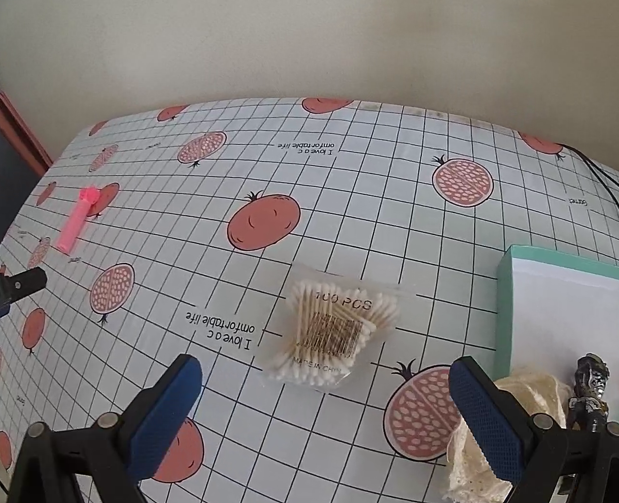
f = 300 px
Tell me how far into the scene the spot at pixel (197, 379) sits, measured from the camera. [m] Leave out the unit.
0.096

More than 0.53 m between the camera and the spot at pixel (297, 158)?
nope

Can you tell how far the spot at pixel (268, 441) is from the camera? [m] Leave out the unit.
0.175

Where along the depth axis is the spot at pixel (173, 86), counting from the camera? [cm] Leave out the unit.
50.2

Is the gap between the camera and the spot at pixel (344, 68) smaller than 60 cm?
yep

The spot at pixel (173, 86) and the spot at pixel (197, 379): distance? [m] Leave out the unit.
0.610

